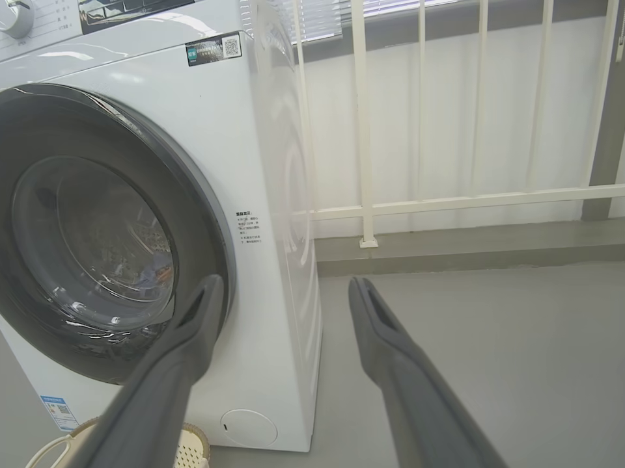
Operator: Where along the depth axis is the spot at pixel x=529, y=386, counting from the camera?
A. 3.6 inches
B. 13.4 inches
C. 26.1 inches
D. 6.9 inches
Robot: C. 26.1 inches
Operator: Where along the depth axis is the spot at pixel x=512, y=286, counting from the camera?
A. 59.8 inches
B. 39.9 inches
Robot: B. 39.9 inches
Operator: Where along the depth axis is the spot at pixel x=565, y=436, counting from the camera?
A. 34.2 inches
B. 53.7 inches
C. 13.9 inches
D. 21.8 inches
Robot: D. 21.8 inches
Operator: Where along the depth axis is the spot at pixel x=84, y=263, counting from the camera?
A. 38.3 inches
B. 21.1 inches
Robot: B. 21.1 inches
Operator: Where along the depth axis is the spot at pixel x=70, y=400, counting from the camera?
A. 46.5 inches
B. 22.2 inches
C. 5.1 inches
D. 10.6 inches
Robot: B. 22.2 inches
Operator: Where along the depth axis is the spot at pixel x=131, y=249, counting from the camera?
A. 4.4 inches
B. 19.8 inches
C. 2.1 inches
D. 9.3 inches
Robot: B. 19.8 inches
